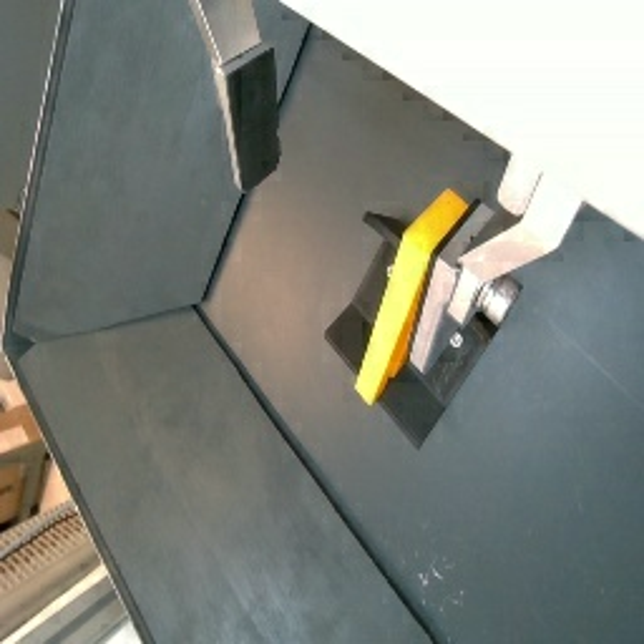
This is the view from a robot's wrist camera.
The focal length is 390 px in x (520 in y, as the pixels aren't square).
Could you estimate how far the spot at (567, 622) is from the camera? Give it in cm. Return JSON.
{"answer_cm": 33.1}

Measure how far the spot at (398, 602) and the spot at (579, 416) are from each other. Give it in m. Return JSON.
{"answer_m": 0.219}

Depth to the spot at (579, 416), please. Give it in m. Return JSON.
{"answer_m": 0.315}

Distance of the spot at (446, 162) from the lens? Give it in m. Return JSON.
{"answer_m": 0.351}

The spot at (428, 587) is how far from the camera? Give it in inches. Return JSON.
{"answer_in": 15.4}

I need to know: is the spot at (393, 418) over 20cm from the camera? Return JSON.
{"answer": true}

